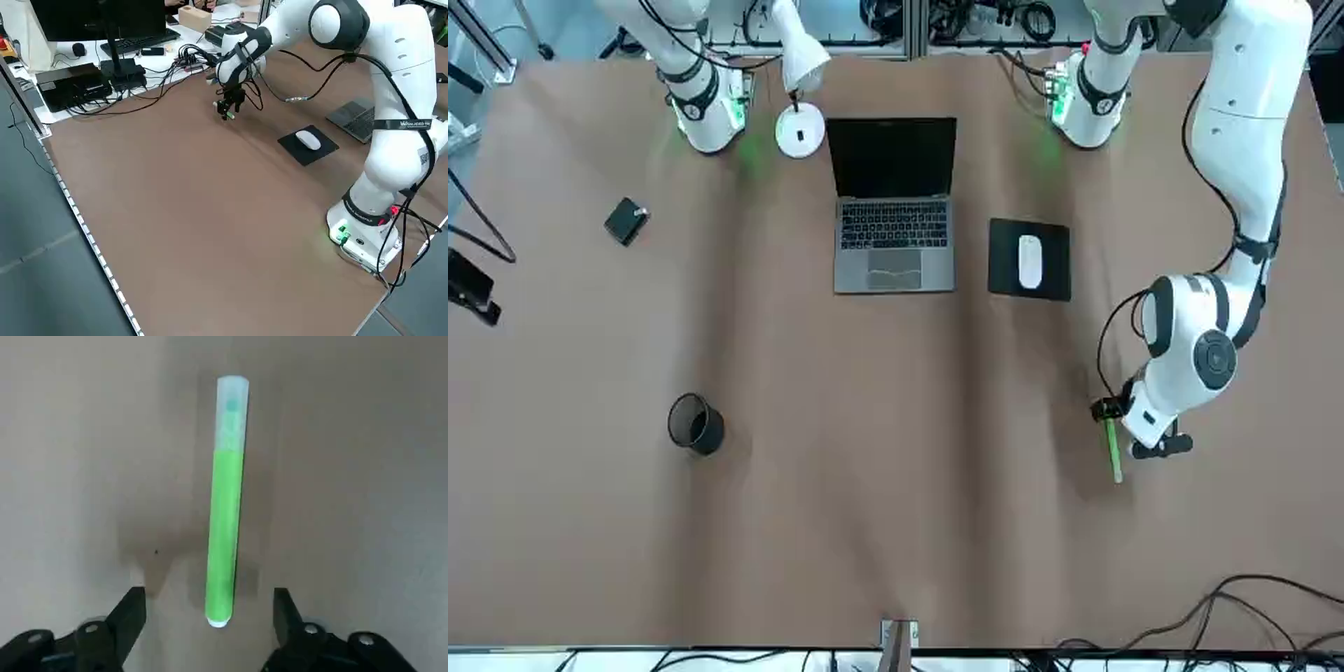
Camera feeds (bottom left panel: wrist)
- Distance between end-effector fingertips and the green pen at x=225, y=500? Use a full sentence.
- The distance separating the green pen at x=225, y=500 from the fingertips is 5.6 cm.
